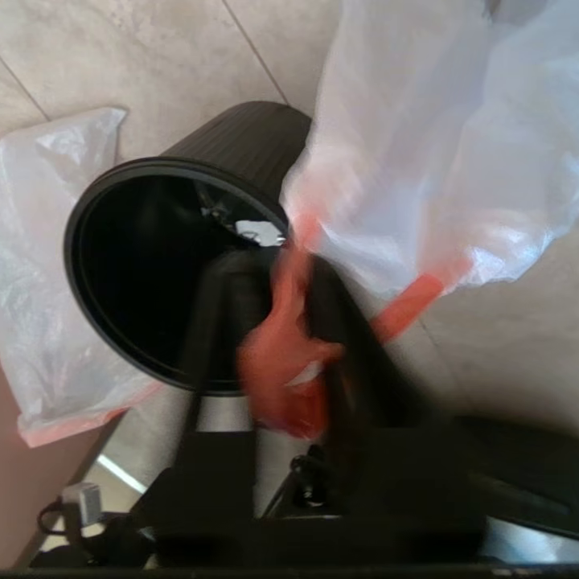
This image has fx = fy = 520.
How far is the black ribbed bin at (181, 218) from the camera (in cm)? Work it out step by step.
Real size ~ 31.0 cm
Endpoints: (104, 339), (256, 102)
Size in the image = sqrt((256 - 104)**2 + (339 - 102)**2) = 282 px
Depth = focal length * real size / size in the image = 520 * 31.0 / 282 = 57.2 cm
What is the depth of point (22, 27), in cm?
67.0
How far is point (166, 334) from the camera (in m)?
0.599
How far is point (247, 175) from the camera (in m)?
0.408
